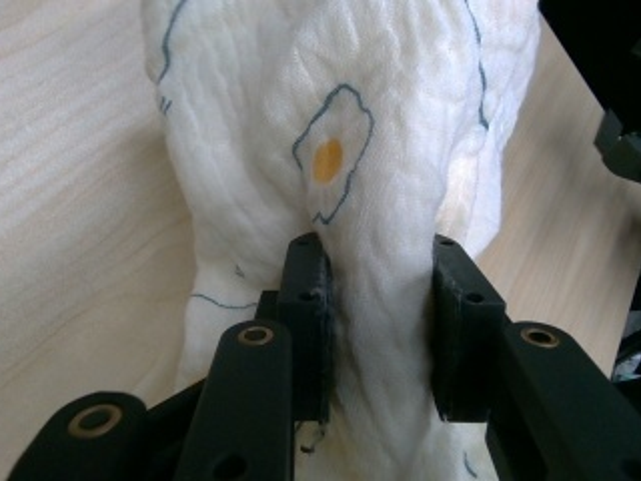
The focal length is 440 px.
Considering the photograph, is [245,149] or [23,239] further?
[23,239]

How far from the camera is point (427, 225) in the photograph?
0.285 ft

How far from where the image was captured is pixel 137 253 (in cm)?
15.0

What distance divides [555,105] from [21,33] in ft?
1.025

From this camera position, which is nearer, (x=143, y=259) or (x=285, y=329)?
(x=285, y=329)

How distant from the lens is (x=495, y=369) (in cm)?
7.5

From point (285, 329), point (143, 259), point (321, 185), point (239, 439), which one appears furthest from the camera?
point (143, 259)

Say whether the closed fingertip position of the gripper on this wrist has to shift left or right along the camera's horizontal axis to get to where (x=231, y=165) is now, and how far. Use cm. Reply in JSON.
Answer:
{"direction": "left", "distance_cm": 3.5}

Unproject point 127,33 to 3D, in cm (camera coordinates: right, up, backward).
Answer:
(-7.1, 7.7, -16.2)

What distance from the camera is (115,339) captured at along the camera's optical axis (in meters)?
0.142

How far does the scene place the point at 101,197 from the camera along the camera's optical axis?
0.485ft

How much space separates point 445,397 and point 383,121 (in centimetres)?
5.5

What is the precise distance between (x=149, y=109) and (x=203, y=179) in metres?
0.071

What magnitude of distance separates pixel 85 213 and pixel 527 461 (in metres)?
0.142

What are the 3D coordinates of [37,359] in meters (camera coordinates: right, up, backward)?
(-0.085, -0.036, -0.131)

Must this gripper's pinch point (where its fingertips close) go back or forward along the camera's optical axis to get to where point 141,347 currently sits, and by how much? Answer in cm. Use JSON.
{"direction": "forward", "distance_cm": 3.3}

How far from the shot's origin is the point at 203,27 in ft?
0.327

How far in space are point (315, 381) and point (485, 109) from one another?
0.078 m

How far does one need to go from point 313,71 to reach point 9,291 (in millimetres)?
111

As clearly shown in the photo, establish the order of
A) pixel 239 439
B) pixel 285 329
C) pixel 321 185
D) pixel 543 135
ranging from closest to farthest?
pixel 239 439
pixel 285 329
pixel 321 185
pixel 543 135

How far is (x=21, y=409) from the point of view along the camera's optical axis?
12.7 cm

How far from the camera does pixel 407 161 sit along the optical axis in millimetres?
85

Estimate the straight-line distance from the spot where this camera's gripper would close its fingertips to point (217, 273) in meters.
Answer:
0.044

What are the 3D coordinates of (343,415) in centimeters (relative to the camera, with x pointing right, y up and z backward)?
(0.5, -3.7, -9.1)

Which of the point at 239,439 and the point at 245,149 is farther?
the point at 245,149

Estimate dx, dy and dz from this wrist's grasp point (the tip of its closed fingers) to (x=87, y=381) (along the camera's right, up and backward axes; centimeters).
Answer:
(-8.5, -3.6, -2.3)

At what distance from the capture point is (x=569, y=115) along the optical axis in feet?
1.019
